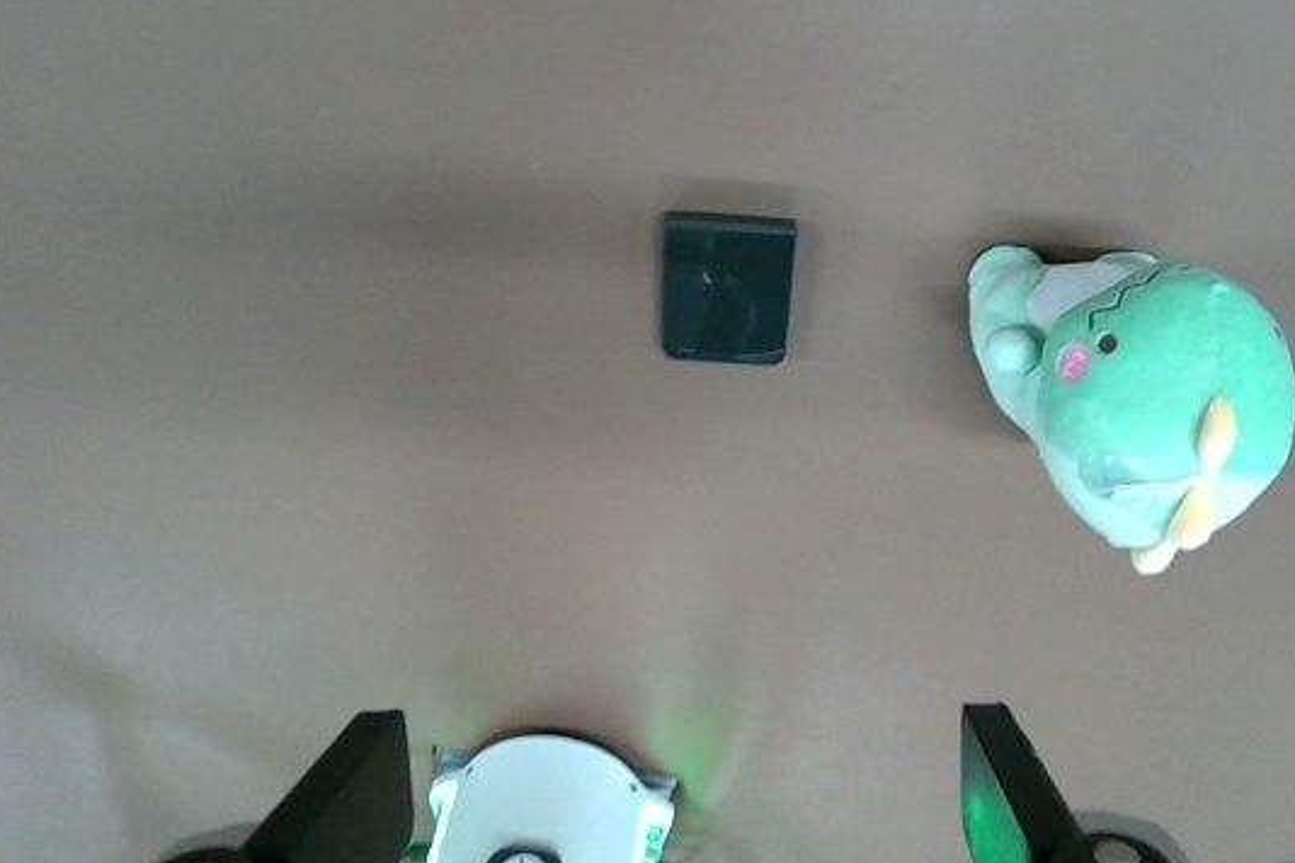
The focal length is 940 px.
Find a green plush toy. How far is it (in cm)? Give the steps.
Position in the image: (1143, 367)
Edges: (1033, 440), (1246, 291)
Size in the image = √((1246 - 1033)² + (440 - 291)²) = 260 px
Actual size ≈ 10.5 cm
Depth = focal length · actual size / size in the image = 940 · 10.5 / 260 = 38.0 cm
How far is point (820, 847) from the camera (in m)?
0.759
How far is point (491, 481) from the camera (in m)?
0.595
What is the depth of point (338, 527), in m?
0.615
